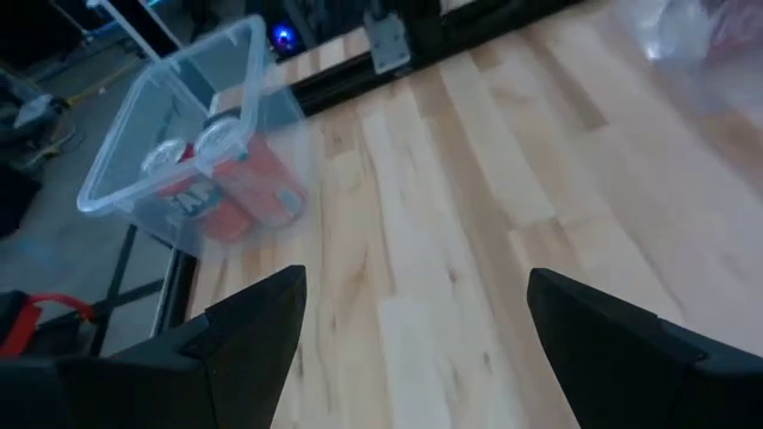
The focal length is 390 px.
Tell me the width of the can at (253, 174) in the real world.

5.9 centimeters

How long is the can at (253, 174), measured along its longest visible side?

13.6 centimeters

